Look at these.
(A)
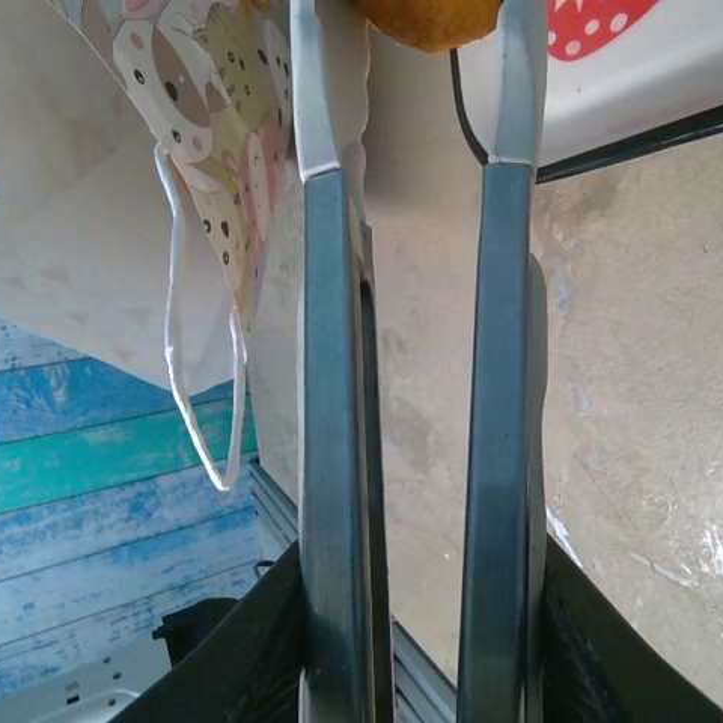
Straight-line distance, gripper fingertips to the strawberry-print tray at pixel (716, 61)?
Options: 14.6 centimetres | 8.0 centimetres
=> 14.6 centimetres
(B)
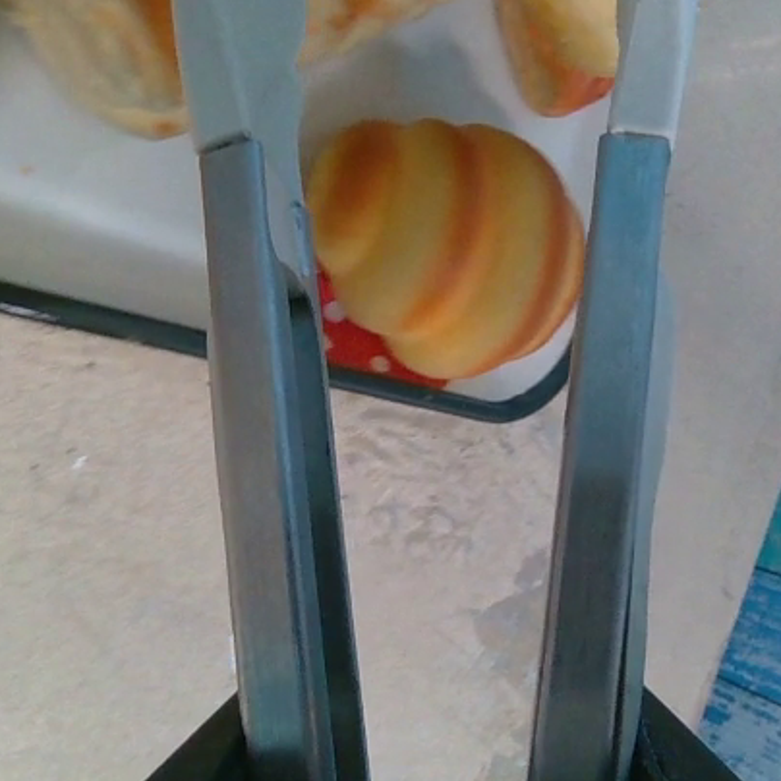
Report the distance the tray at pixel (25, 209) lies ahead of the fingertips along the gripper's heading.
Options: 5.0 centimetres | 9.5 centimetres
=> 9.5 centimetres
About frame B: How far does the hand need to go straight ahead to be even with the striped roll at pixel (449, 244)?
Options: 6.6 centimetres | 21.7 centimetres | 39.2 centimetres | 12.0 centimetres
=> 12.0 centimetres
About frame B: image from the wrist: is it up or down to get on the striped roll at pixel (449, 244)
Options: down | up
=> up
